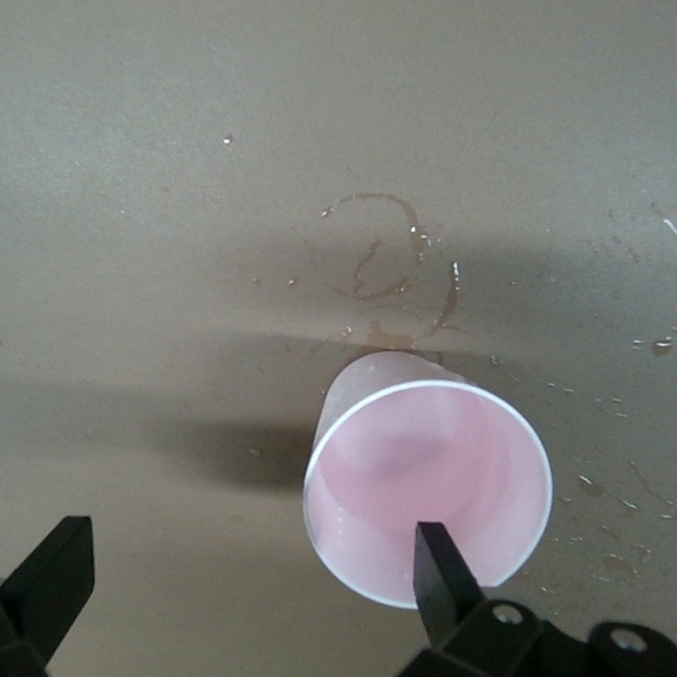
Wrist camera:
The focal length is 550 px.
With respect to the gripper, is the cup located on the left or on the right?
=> Right.
